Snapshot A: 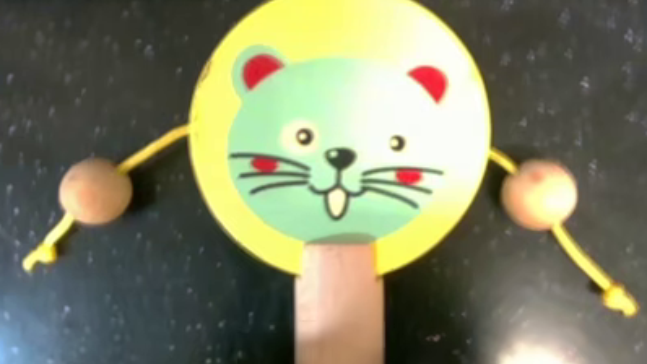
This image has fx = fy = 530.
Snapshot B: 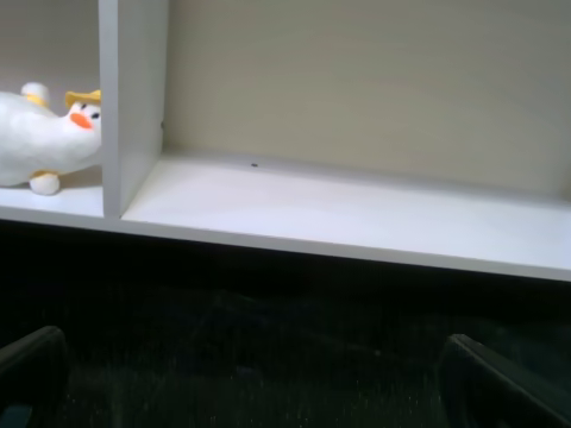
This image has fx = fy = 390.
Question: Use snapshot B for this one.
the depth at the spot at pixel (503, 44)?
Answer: Looks like 446 mm.

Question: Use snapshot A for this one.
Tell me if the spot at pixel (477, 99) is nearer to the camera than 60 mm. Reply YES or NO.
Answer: NO

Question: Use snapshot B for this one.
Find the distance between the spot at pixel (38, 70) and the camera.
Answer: Around 392 mm.

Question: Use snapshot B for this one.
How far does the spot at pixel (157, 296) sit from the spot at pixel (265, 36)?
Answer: It's about 291 mm.

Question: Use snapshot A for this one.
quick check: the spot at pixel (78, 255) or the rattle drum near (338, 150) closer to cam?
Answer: The rattle drum near (338, 150).

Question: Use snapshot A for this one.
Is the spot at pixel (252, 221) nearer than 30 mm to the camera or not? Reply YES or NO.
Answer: NO

